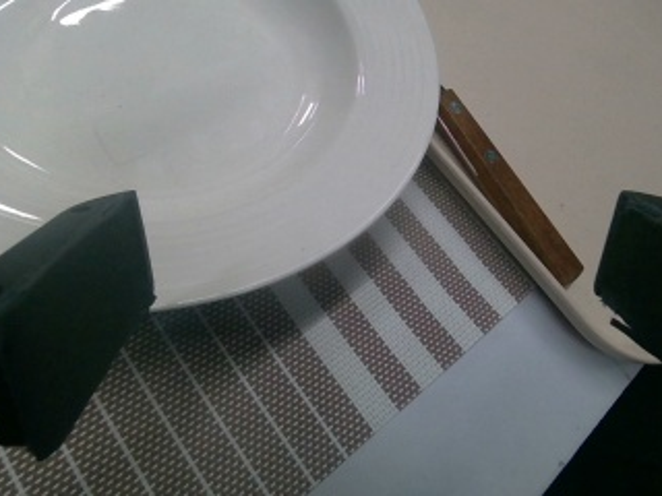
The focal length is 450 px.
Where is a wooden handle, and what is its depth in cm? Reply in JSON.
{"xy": [505, 191], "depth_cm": 18.6}
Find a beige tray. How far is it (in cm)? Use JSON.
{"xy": [609, 96], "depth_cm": 24.2}
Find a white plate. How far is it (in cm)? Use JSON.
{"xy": [247, 108], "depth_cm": 18.0}
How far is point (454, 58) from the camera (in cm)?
22.8
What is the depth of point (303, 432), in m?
0.143
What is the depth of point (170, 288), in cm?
11.8
